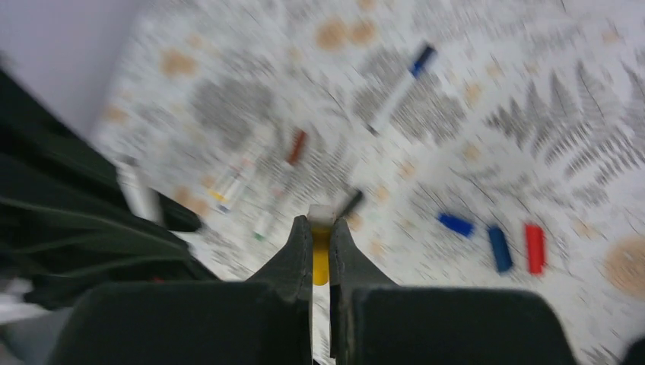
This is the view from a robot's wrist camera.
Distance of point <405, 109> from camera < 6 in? No.
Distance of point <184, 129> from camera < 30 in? Yes.
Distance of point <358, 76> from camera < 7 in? No.
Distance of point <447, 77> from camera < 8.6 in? No.
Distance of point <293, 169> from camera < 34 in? Yes.
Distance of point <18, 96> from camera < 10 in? Yes.
